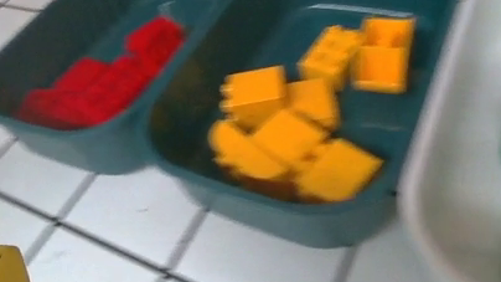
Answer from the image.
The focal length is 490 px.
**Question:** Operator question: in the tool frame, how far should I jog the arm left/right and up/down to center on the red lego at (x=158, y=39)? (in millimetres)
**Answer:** left by 82 mm, down by 75 mm

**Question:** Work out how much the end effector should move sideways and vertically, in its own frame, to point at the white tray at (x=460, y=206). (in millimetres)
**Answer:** right by 118 mm, down by 115 mm

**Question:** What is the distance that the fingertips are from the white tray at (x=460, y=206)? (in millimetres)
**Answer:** 225 mm

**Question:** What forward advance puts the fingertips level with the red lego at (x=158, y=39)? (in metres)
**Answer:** 0.318 m

